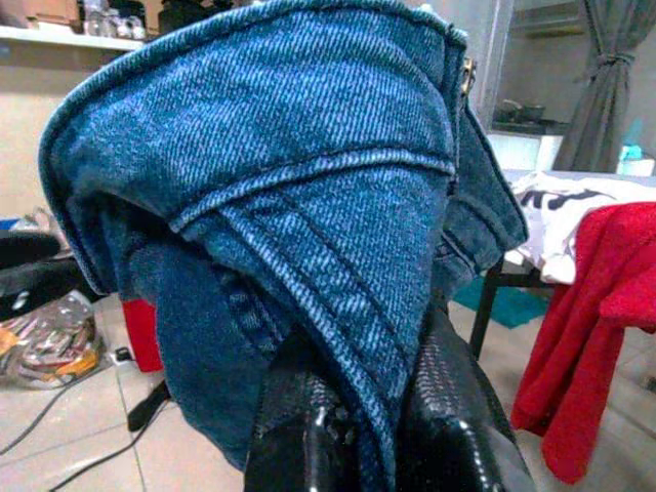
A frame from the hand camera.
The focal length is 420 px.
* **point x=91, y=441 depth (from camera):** 39.1 inches
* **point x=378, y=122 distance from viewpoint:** 2.8 inches
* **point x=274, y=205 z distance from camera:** 2.7 inches
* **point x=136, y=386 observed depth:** 46.8 inches
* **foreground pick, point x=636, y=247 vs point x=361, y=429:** point x=361, y=429
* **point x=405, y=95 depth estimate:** 3.0 inches
